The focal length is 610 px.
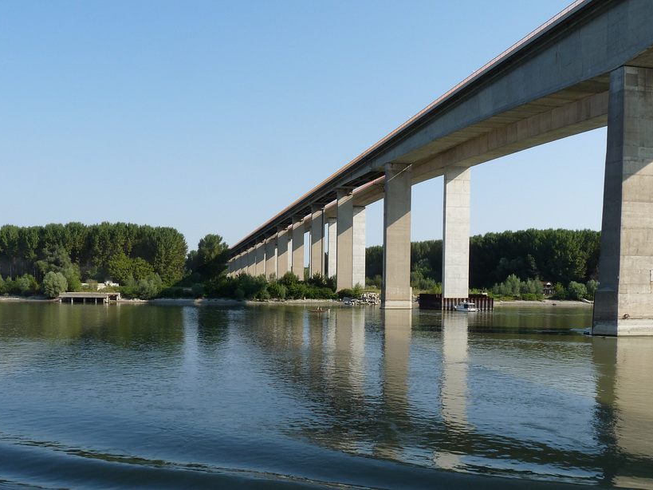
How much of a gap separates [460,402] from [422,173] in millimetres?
47827

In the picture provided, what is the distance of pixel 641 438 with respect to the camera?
446 inches

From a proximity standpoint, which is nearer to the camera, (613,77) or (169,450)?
(169,450)

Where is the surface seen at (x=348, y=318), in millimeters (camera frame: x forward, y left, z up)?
(47030, -1661, -5621)

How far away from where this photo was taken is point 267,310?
6054 cm

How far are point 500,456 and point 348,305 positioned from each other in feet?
189

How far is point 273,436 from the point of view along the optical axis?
37.6ft

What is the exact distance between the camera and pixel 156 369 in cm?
1983

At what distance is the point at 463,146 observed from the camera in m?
52.3

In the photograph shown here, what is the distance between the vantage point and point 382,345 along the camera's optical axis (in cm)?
2751

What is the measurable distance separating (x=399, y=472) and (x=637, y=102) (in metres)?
25.4

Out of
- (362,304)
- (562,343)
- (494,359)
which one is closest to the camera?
(494,359)

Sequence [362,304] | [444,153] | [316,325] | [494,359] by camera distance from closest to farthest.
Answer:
[494,359]
[316,325]
[444,153]
[362,304]

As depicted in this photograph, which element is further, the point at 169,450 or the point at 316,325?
the point at 316,325

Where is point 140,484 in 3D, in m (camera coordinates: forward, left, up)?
(9.00, 2.74, -3.52)

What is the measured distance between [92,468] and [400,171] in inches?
2029

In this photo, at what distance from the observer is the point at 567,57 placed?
104 ft

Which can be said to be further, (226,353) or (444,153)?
(444,153)

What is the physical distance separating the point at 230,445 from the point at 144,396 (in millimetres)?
5384

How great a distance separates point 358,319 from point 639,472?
1423 inches

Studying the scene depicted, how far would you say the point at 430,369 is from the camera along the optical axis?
19779 millimetres

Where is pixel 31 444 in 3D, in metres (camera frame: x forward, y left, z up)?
(11.05, 5.34, -3.60)

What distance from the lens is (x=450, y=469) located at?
31.0 feet
